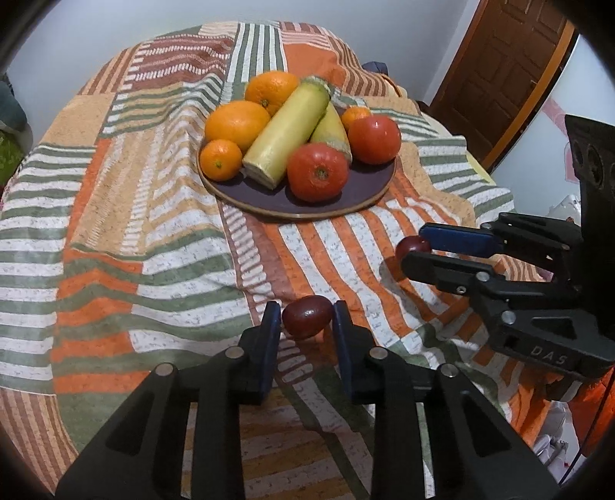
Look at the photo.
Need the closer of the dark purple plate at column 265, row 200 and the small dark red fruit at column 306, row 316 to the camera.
The small dark red fruit.
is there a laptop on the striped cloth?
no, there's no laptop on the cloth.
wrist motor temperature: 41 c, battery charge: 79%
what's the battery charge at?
the battery charge is at 79%.
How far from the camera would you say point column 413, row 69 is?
Approximately 1.383 m.
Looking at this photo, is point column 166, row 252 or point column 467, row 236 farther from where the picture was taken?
Point column 166, row 252.
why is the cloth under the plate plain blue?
it isn't, it's striped in several colours
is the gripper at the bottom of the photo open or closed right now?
it's partly open, with its fingers on either side of a small dark red object.
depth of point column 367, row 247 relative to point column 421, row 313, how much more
Approximately 0.022 m.
